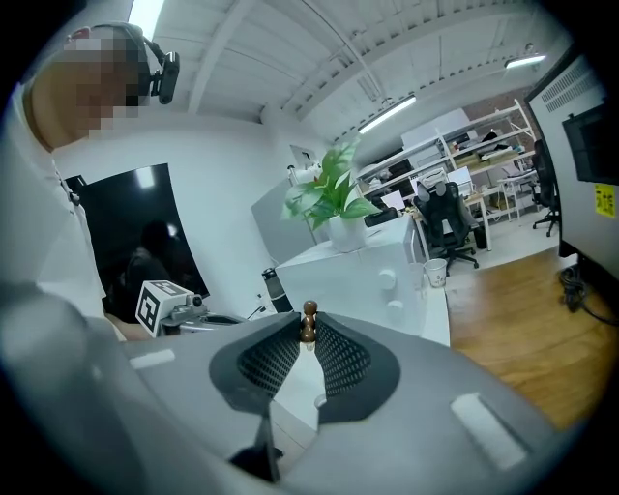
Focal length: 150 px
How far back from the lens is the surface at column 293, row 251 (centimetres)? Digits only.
107.0
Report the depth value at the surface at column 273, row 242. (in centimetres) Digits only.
118.4
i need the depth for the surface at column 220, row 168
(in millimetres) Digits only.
1097
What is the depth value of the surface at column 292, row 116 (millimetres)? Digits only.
1841
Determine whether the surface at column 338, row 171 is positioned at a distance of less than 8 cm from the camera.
no
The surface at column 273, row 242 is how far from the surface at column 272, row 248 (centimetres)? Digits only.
6.7
